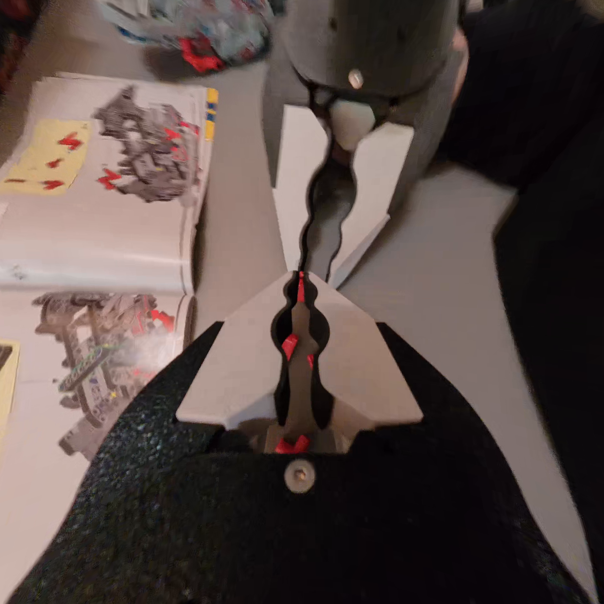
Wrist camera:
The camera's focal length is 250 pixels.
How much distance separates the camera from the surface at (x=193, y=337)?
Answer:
0.166 m
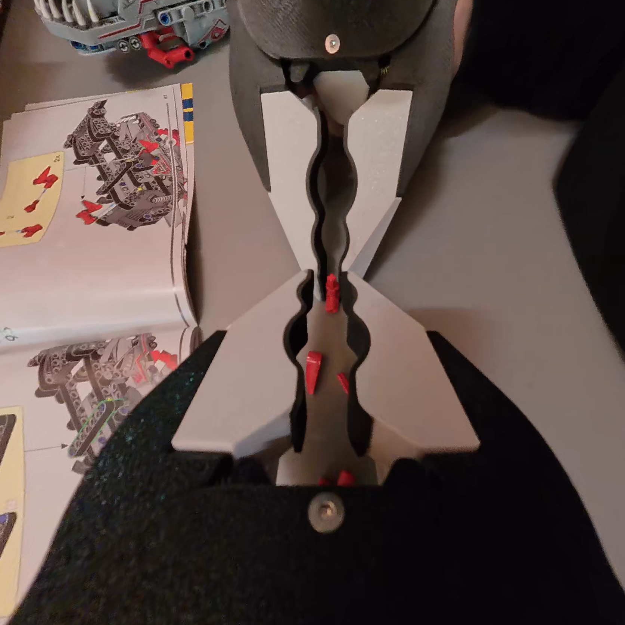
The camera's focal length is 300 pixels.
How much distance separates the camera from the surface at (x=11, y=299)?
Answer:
0.171 m
